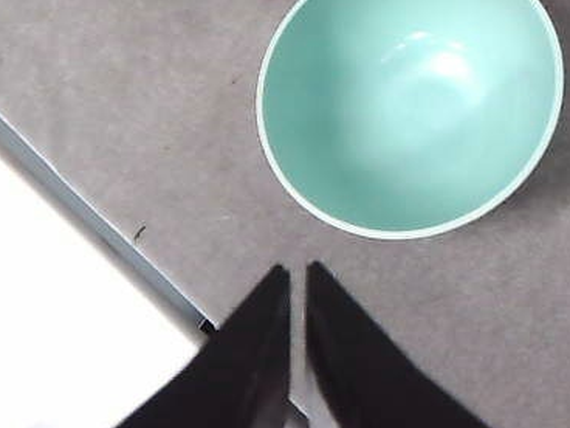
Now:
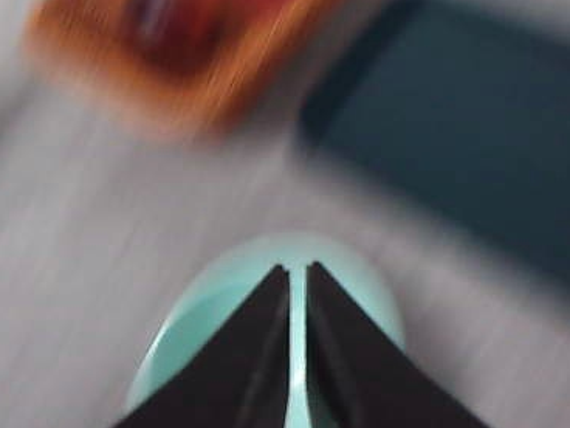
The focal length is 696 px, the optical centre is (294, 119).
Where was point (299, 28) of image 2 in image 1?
out of view
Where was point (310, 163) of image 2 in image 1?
out of view
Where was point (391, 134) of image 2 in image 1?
out of view
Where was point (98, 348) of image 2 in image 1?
[202, 70]
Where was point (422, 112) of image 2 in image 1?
out of view
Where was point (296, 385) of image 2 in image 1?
[422, 104]
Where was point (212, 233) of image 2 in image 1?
out of view
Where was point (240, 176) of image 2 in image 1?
out of view
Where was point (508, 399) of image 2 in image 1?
out of view
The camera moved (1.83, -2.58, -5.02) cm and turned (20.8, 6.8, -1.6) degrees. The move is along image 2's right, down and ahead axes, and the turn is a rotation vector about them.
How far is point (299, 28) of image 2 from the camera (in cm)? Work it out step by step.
Same point in image 1: out of view, so can't triangulate
Depth ≈ 47.9 cm
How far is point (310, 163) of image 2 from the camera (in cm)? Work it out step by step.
Same point in image 1: out of view, so can't triangulate
Depth ≈ 44.1 cm
